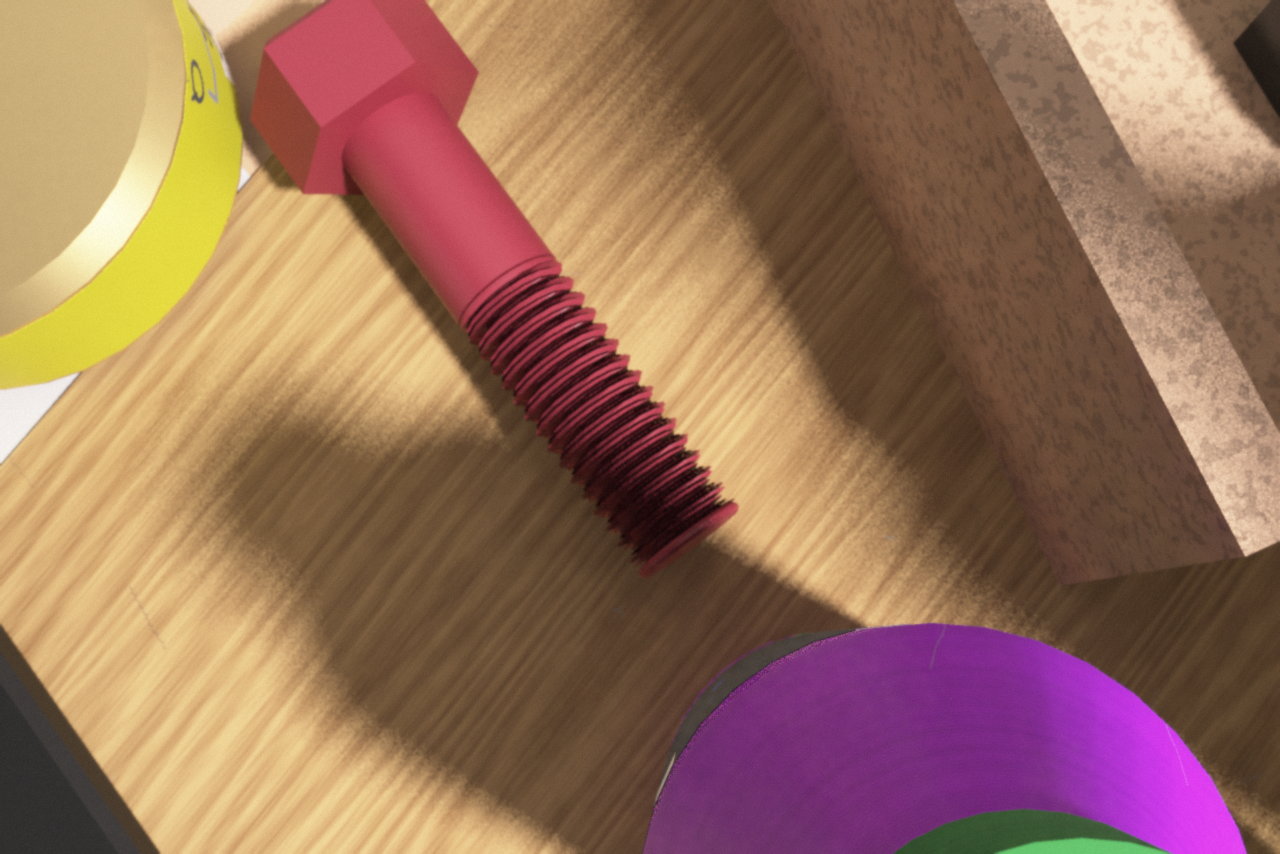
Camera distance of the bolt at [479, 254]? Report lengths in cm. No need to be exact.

21 cm

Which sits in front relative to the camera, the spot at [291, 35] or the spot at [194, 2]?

The spot at [291, 35]

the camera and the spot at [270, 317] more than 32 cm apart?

No

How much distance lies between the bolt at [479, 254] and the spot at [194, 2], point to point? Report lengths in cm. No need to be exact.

9 cm

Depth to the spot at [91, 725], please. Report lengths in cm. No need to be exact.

22 cm

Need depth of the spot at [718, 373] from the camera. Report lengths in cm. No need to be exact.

23 cm

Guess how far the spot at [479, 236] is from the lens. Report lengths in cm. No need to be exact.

21 cm

